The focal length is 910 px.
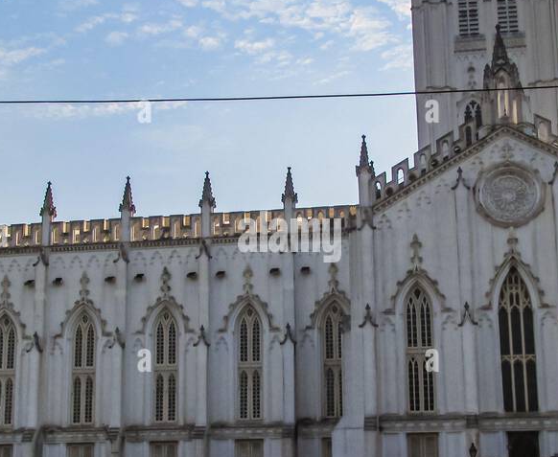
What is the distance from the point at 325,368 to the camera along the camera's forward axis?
40059 mm

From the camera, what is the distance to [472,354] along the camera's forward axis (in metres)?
35.3

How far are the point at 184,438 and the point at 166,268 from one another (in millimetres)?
7913

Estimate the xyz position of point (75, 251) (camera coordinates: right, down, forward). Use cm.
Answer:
(-965, 112, 4347)

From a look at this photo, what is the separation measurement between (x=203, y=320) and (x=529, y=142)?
16.0 m

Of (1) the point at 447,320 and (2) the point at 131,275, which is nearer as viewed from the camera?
(1) the point at 447,320

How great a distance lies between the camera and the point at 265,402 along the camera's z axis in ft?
130

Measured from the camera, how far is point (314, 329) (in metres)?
40.3

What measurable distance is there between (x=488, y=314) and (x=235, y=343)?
11475 millimetres

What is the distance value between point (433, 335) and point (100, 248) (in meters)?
16.5

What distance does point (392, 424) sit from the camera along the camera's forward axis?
35.3 metres

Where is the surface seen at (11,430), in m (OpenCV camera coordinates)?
(-12.36, 9.35, 41.86)

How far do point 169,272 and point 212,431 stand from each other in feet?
25.2

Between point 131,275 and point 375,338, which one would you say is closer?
point 375,338

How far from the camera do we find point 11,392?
141 feet

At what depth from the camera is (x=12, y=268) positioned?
144 feet

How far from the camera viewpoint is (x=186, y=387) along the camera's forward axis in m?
40.5

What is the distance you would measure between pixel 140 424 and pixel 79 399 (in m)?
3.47

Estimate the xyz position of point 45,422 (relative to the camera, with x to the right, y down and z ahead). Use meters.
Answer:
(-10.69, 8.89, 41.58)

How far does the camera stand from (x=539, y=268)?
119 ft
